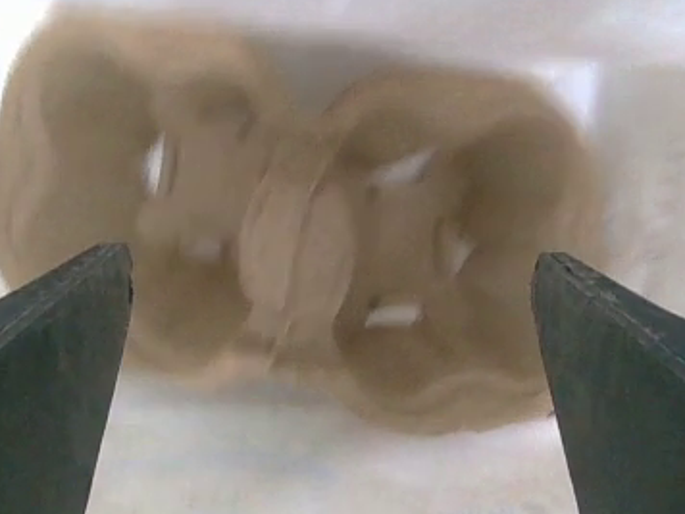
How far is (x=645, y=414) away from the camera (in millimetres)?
100

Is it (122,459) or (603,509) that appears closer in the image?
(603,509)

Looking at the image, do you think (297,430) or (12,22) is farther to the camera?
(297,430)

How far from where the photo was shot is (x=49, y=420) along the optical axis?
11.4cm

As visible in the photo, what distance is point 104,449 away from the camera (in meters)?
0.283

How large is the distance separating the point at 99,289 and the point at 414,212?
0.147m

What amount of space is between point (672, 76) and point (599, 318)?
18.5cm

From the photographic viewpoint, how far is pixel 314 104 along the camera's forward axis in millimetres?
266

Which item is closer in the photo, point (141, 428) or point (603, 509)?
point (603, 509)

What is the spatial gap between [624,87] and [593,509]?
0.611 ft

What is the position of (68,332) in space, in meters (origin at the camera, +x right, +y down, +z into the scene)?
(-0.043, 0.012, 0.120)

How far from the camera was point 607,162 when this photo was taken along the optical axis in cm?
27.1

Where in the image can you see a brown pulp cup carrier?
[301, 241]

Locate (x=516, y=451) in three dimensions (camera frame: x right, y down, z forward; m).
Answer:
(0.065, 0.072, 0.290)

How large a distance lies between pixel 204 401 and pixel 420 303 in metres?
0.086

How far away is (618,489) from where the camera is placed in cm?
11.0

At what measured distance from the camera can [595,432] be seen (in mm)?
118

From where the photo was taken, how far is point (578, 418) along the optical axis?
0.127m
